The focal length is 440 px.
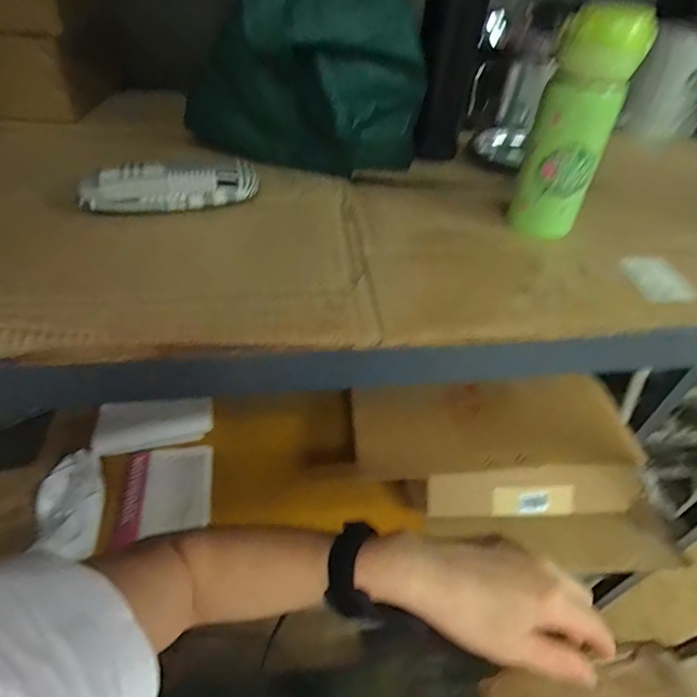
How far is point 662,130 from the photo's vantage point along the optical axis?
65.4 centimetres

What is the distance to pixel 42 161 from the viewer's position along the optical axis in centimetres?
58.9

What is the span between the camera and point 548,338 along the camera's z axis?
0.35m

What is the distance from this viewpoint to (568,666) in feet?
0.93

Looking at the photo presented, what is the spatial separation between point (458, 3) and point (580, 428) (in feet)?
2.29

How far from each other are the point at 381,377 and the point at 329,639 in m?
0.91

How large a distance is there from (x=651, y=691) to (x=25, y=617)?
3.366ft

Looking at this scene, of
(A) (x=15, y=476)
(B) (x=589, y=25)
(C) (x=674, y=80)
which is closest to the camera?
(B) (x=589, y=25)

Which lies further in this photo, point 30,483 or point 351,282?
point 30,483

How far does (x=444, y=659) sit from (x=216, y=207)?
1262 millimetres

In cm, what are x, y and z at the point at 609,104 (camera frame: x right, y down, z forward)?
(21.5, -20.1, 36.1)

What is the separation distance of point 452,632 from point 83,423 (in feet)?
2.33

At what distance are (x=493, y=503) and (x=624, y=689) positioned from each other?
17.09 inches

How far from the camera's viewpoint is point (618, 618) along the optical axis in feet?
4.01

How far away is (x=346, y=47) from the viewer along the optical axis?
408mm

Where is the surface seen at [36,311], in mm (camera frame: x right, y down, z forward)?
(-212, -25, 298)

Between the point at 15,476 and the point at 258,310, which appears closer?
the point at 258,310

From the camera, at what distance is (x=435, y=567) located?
0.29 meters

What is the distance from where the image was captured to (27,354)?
0.30 metres

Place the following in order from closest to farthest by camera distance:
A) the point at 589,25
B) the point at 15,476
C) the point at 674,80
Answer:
the point at 589,25
the point at 674,80
the point at 15,476

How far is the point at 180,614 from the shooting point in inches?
13.33

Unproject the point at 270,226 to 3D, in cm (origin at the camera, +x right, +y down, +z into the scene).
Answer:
(-7.2, -11.2, 40.3)

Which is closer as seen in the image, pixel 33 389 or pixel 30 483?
pixel 33 389
